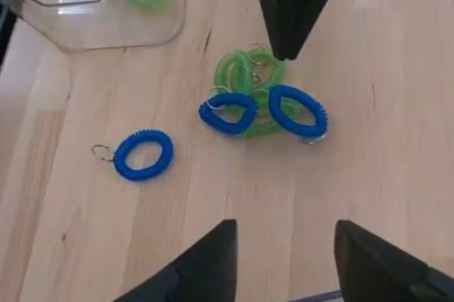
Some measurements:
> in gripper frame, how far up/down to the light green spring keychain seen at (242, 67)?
42 millimetres up
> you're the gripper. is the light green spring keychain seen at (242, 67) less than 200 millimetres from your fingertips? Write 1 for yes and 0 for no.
0
